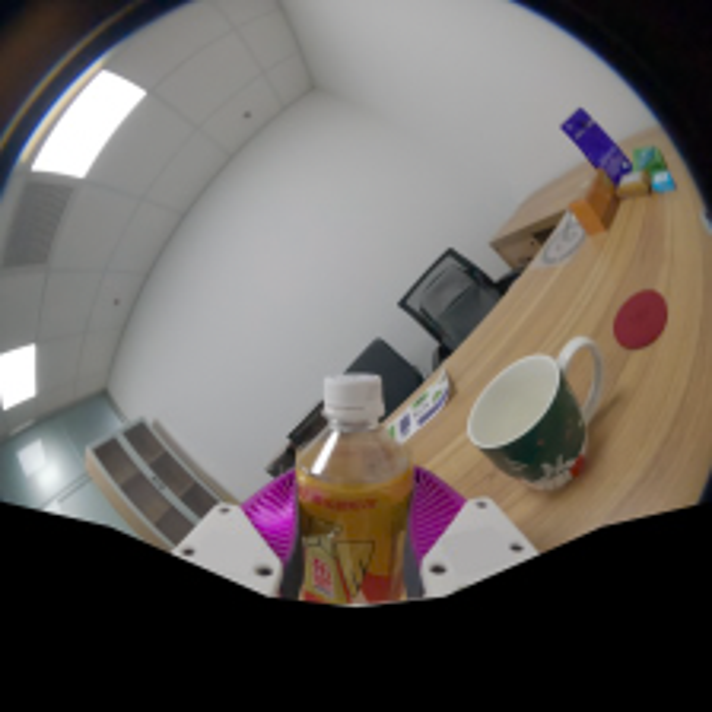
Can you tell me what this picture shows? A fisheye view of an office where a gripper with purple fingers holds a drink bottle beside a wooden table with a green mug on it, with black chairs and a white wall behind.
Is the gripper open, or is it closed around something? Closed around a bottle
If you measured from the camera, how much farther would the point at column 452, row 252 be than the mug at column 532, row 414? 1.12m
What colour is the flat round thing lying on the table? Dark red
